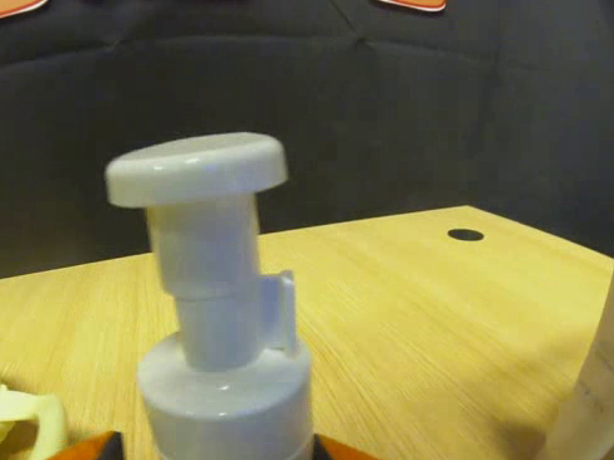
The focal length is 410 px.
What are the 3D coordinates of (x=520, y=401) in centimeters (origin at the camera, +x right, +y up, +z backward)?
(15.9, -12.6, -23.3)

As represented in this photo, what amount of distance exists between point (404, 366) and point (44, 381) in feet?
0.95

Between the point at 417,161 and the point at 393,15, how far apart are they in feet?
0.92

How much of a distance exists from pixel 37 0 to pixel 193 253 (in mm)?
502

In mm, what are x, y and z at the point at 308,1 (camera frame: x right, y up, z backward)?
(24, 362, -481)

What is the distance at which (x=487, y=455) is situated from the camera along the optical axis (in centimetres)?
18.7

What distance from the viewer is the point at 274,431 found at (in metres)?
0.08

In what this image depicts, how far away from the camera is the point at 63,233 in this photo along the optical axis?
465 millimetres

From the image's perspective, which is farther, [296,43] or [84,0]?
[296,43]

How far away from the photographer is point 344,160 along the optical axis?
60.4 centimetres

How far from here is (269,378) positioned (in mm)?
87

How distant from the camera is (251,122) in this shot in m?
0.52

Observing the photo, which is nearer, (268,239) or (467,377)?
(467,377)

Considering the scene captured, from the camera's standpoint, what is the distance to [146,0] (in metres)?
0.40

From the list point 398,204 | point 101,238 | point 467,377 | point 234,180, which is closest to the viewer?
point 234,180

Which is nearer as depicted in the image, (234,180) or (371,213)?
(234,180)

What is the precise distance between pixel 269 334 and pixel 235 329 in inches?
0.46

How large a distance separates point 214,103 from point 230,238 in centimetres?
45.9

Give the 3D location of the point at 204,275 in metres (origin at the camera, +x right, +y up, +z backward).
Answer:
(-0.021, -0.011, -0.079)

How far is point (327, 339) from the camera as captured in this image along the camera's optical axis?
0.32 m

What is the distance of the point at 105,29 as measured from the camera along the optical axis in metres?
0.39

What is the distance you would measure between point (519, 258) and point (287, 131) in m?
0.37

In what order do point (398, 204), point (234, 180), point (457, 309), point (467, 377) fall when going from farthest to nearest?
point (398, 204), point (457, 309), point (467, 377), point (234, 180)
